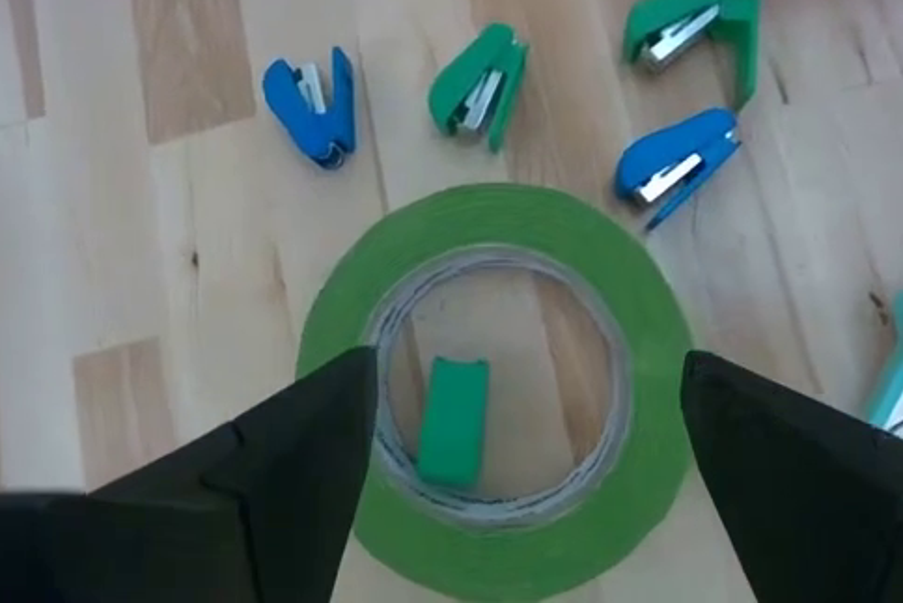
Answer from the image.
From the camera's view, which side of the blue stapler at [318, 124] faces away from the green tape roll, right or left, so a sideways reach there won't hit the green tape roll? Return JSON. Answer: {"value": "left"}
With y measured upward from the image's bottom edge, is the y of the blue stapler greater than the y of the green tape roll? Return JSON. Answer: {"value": "yes"}
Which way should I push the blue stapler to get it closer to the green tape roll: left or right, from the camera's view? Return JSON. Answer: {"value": "right"}
